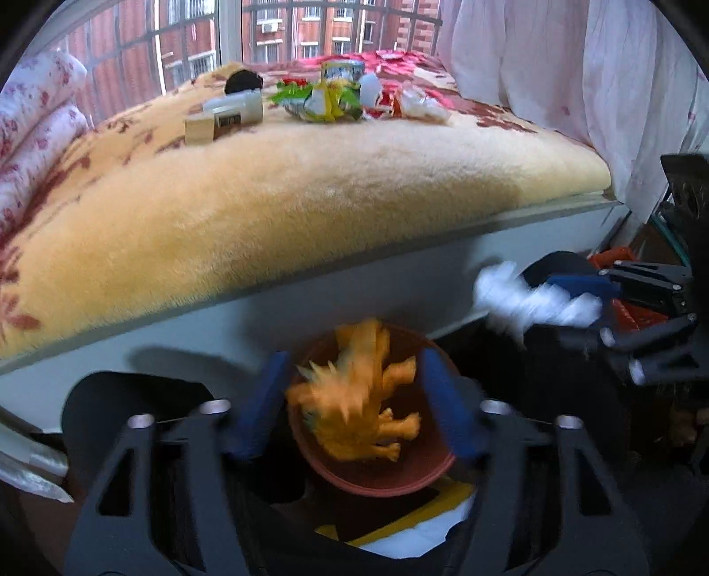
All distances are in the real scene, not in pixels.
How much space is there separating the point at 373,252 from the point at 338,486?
0.859ft

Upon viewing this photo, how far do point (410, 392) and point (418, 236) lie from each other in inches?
13.82

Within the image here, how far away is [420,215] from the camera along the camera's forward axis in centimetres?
20.2

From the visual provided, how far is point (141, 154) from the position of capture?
0.234m

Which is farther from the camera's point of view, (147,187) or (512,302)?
(147,187)

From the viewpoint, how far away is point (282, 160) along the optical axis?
18.3 cm

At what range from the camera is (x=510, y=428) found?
0.064m

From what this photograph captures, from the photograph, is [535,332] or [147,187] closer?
[535,332]

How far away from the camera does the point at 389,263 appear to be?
294mm

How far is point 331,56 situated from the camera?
58.0 centimetres

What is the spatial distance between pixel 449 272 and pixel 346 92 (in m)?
0.267

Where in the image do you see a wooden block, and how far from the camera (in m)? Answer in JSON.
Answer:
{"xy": [199, 128], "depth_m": 0.230}

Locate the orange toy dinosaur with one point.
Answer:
(354, 411)

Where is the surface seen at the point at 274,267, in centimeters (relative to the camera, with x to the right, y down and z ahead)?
(-5.5, -1.3, 17.6)

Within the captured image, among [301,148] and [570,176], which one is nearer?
[301,148]

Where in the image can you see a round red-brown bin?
(376,481)

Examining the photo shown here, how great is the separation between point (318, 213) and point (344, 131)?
10.8 centimetres

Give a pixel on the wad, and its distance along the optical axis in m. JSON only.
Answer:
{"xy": [531, 304], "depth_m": 0.134}

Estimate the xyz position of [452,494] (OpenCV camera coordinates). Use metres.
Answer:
(0.136, 0.294, 0.287)

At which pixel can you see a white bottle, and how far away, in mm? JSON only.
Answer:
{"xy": [234, 108], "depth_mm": 261}

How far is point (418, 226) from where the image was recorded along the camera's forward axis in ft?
0.681

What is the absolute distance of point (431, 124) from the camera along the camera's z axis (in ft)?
0.901
